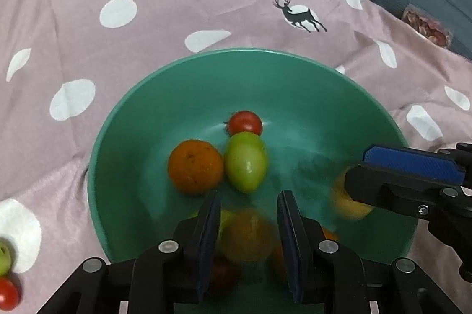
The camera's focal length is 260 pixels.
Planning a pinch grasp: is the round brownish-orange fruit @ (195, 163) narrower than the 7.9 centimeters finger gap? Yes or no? Yes
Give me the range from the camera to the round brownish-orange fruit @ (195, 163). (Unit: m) 0.18 meters
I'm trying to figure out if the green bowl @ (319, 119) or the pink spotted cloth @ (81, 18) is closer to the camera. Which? The green bowl
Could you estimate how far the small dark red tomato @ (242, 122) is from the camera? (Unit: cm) 23 centimeters
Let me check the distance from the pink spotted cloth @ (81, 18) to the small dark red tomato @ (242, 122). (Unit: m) 0.36 meters
